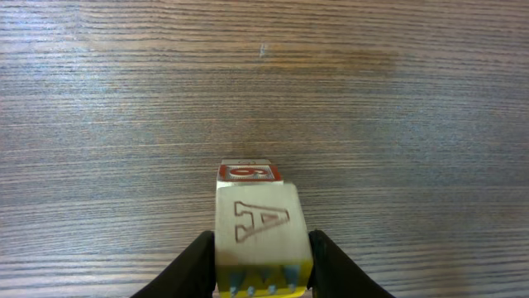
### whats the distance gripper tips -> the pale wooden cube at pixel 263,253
15 millimeters

